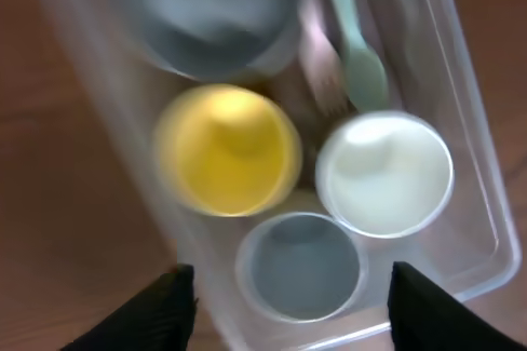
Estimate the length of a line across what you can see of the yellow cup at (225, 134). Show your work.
True size ≈ 8.5 cm
Endpoints: (218, 85), (237, 216)
Size in the image = sqrt((237 - 218)^2 + (216 - 85)^2) = 132 px
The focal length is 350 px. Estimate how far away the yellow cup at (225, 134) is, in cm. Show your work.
Depth = focal length * true size / size in the image = 350 * 8.5 / 132 = 22.5 cm
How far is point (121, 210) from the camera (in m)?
0.317
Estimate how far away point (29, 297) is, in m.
0.333
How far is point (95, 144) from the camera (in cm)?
30.6
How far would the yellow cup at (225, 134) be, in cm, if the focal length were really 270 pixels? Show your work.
Depth = focal length * true size / size in the image = 270 * 8.5 / 132 = 17.4 cm
